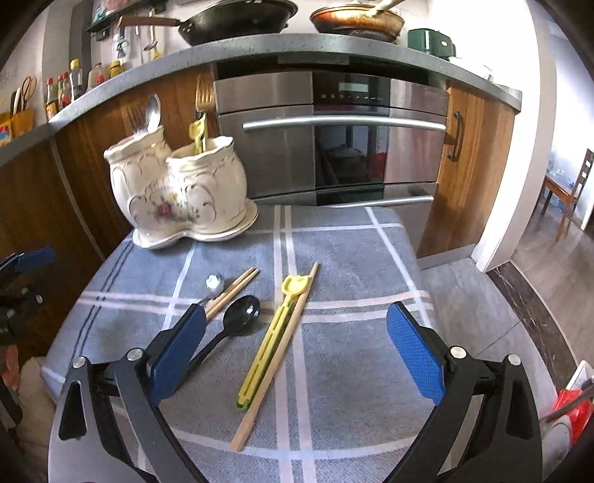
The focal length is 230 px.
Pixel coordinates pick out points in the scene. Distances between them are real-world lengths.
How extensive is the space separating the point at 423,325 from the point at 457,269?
949 millimetres

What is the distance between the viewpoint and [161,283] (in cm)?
23.4

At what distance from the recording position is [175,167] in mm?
210

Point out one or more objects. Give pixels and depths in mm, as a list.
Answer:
- single chopstick (277,357): 164 mm
- yellow utensil (271,338): 175 mm
- black spoon (238,320): 187 mm
- white ceramic holder (178,193): 223 mm
- gold fork (203,97): 253 mm
- small steel spoon (214,282): 219 mm

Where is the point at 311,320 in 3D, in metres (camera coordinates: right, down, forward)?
(0.015, 0.067, 0.193)

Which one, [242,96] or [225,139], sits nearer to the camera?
[225,139]

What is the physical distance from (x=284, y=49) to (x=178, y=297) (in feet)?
1.475

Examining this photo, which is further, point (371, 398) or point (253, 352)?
point (253, 352)

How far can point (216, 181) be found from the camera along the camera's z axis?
0.225 meters

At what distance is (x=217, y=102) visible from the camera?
387 millimetres

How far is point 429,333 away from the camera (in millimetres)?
78

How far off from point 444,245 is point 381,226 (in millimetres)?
715

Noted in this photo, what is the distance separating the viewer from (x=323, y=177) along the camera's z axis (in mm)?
542

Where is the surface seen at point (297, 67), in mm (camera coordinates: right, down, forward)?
(9, -445, 452)

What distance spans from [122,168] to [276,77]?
13.72 inches

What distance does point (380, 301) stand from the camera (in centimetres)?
20.1

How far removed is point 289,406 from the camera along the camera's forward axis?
0.134 meters

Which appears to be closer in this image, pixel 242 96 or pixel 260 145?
pixel 242 96
